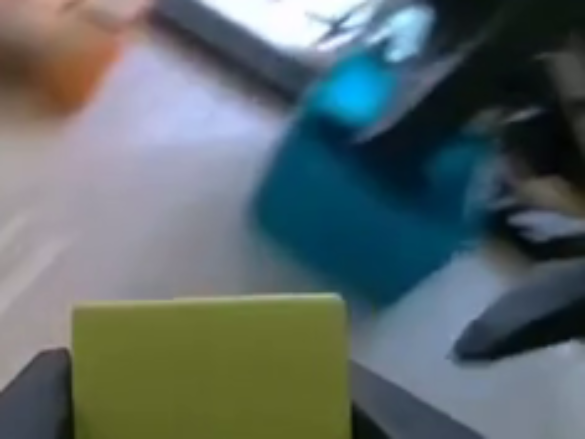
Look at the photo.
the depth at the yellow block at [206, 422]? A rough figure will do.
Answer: 9 centimetres
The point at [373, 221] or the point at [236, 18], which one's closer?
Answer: the point at [373, 221]
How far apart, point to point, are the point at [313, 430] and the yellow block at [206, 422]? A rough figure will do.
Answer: 1 centimetre
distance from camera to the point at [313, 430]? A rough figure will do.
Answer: 9 centimetres
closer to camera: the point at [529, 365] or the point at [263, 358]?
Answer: the point at [263, 358]
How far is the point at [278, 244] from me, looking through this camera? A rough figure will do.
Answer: 51 centimetres
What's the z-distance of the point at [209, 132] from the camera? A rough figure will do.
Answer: 57 centimetres
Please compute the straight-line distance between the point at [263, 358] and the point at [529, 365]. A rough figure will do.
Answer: 50 centimetres
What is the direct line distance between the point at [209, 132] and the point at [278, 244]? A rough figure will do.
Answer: 11 centimetres
